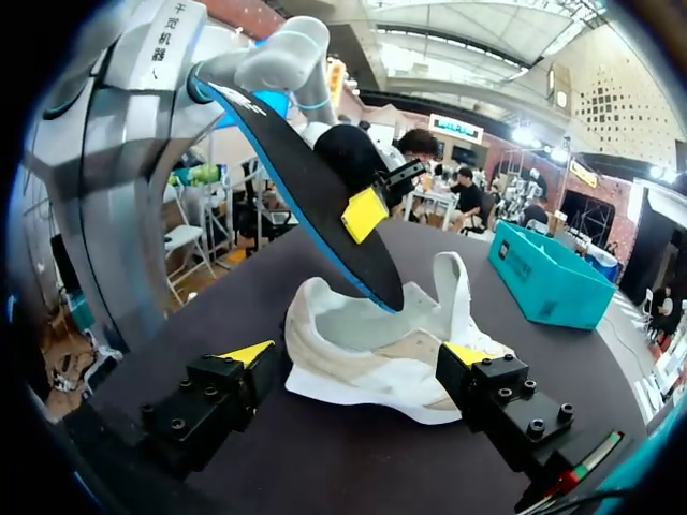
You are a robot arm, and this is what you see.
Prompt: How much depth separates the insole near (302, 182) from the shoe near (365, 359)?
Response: My estimate is 5.6 centimetres.

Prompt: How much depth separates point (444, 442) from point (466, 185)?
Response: My estimate is 250.4 centimetres.

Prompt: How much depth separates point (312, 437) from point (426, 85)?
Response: My estimate is 441.0 centimetres.

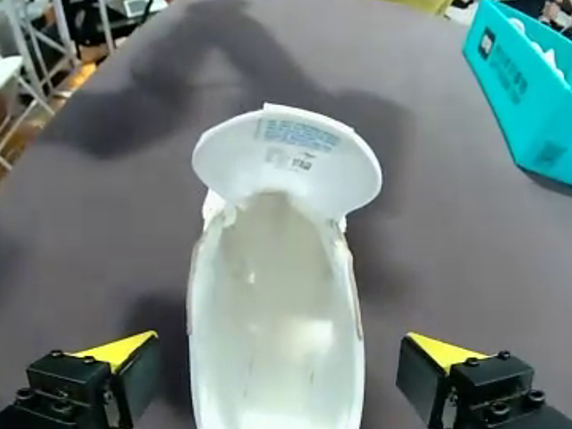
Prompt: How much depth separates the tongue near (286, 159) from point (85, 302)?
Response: My estimate is 9.3 centimetres.

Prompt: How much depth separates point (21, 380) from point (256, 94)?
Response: My estimate is 22.2 centimetres.

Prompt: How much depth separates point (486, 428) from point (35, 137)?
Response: My estimate is 28.8 centimetres.

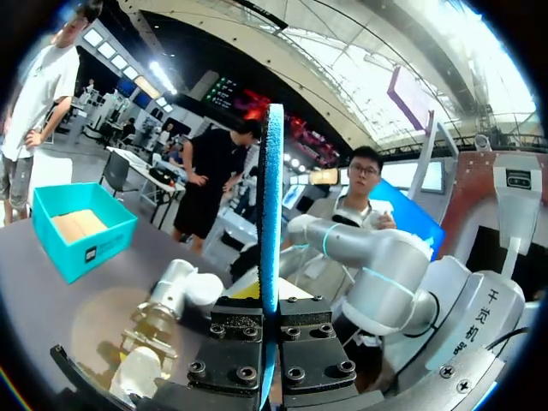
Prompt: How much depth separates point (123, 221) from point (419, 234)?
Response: My estimate is 54.5 centimetres.

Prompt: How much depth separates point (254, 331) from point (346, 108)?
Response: My estimate is 478.1 centimetres.

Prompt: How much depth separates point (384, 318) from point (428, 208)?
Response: My estimate is 172.3 centimetres.

